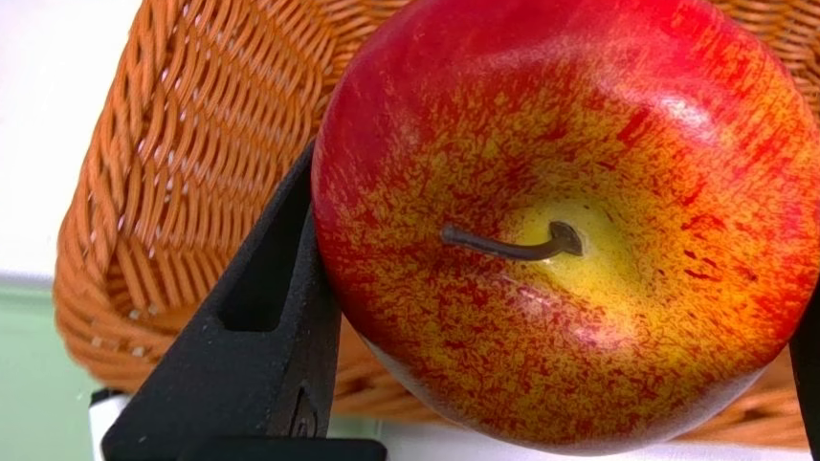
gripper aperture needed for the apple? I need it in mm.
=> 67 mm
